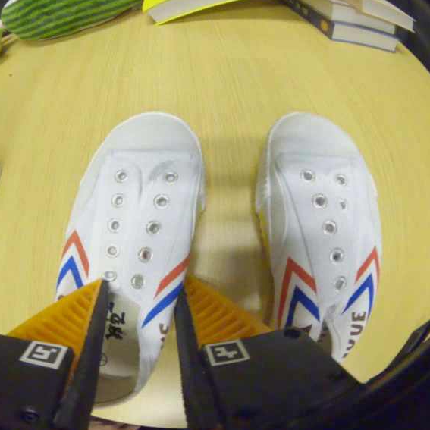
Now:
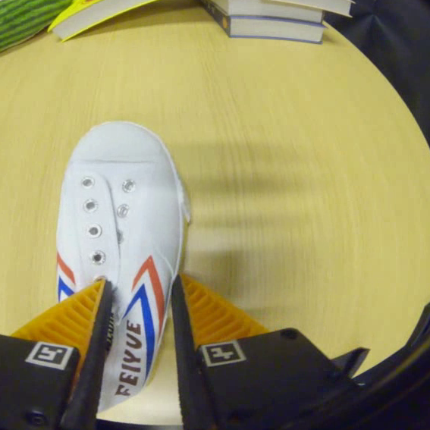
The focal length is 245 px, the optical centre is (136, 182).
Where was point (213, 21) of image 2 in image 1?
[307, 22]
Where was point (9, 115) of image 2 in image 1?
[129, 96]
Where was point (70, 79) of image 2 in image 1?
[199, 62]
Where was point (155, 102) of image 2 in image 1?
[306, 96]
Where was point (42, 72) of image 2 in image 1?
[152, 53]
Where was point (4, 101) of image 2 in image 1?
[112, 81]
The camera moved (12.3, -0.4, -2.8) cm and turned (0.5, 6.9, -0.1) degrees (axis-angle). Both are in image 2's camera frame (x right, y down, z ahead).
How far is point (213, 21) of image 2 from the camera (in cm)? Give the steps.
In image 1: (307, 22)
Lens distortion: too large to triangulate
Depth by eye ≈ 27.8 cm
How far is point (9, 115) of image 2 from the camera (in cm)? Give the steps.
In image 1: (129, 96)
Lens distortion: too large to triangulate
Depth by eye ≈ 26.7 cm
